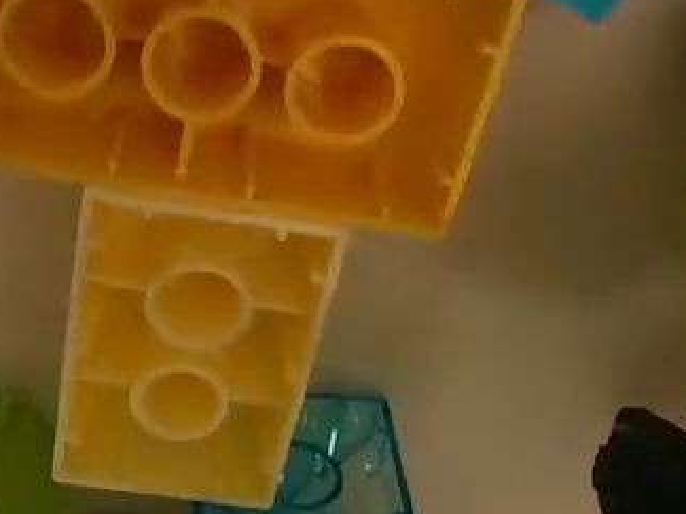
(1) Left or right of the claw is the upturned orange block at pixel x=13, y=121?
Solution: Left
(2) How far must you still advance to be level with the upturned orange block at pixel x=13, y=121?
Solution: 2.1 cm
